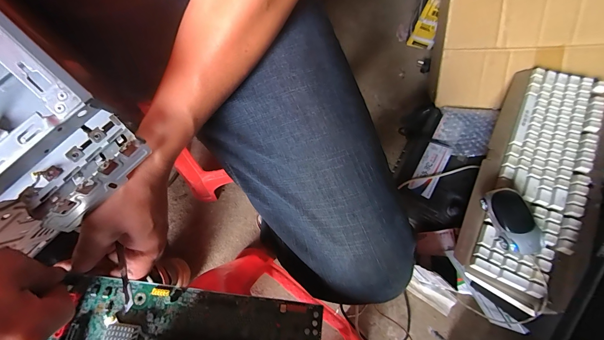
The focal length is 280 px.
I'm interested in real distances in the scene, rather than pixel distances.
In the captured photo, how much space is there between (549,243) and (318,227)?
0.401m

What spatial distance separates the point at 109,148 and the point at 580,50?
77.9 cm

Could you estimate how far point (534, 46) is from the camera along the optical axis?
563 mm

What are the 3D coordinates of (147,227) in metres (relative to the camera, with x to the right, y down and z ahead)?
(-0.134, 0.050, 0.241)

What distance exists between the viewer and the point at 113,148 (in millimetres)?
210

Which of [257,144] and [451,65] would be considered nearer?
[257,144]

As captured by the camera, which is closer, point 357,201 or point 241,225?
point 357,201

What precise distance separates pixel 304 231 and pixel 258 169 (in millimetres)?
83

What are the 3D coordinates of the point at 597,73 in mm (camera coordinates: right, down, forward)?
(552, -181, 518)

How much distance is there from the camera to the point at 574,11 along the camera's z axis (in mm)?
520

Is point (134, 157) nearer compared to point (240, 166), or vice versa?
point (134, 157)

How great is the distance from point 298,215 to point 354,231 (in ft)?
0.179

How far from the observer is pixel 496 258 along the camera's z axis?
1.397 ft

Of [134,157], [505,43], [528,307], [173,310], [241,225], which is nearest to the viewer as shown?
[134,157]

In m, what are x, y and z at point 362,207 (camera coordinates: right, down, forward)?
(0.055, 0.033, 0.250)

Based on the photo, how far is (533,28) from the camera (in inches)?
21.74

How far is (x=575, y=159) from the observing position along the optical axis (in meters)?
0.469

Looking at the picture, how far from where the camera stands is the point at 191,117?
0.818 feet

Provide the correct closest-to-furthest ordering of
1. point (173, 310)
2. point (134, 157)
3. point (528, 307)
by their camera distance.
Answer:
point (134, 157) → point (173, 310) → point (528, 307)

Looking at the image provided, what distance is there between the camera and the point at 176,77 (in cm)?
24.4

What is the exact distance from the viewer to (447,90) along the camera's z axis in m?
0.620

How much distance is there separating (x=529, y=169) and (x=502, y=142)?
0.067m

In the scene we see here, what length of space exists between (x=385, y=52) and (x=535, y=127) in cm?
56.8
